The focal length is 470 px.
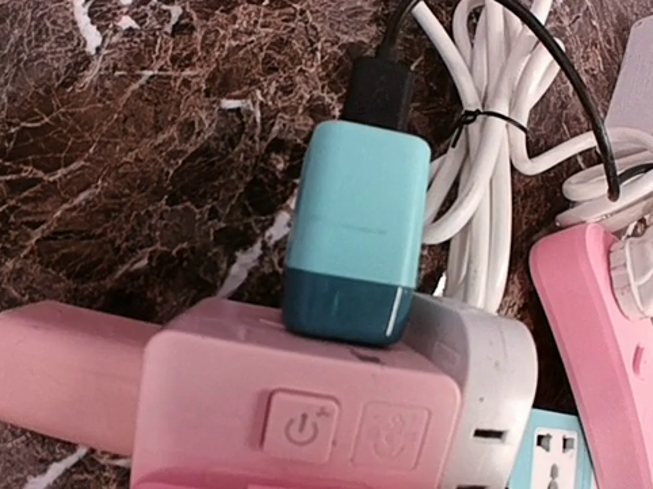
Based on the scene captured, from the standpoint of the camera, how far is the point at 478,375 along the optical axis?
0.082 metres

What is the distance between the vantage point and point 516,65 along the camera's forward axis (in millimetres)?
155

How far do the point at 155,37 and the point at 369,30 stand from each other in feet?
0.282

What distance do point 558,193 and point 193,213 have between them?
0.591 ft

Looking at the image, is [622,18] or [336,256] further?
[622,18]

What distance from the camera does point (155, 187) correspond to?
0.142m

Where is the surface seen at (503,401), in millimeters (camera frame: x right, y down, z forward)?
(35, 30, 82)

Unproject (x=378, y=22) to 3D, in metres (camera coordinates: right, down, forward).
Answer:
(0.023, -0.094, 0.182)

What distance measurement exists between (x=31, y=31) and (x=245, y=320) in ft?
0.415

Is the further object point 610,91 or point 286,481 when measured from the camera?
point 610,91

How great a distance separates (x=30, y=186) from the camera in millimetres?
125

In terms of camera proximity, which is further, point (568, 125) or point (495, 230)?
point (568, 125)

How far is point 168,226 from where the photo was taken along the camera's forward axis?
14.3 cm

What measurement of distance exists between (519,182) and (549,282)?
5.4 cm

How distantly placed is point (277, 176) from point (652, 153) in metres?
0.164

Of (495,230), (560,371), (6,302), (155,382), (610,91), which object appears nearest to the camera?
(155,382)

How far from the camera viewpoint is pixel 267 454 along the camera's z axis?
0.072m

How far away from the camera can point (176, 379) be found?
7.2cm

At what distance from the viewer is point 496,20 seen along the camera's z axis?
6.49 inches

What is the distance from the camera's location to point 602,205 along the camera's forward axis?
16.8 centimetres

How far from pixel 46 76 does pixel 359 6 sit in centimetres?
12.5

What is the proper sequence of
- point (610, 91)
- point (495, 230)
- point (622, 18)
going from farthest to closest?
point (622, 18) → point (610, 91) → point (495, 230)

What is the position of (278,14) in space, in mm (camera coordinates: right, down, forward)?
(-17, -88, 163)
